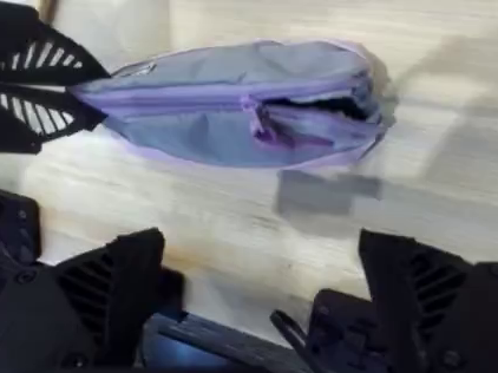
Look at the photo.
**Question:** Measure the width of the bag from the image. Answer in centimetres.
**Answer:** ~7.3 centimeters

**Question:** Estimate the actual length of the bag. Answer in centimetres.
**Answer:** ~17.9 centimeters

**Question:** Estimate the camera's range to the bag. Answer in centimetres.
**Answer:** ~23.2 centimeters

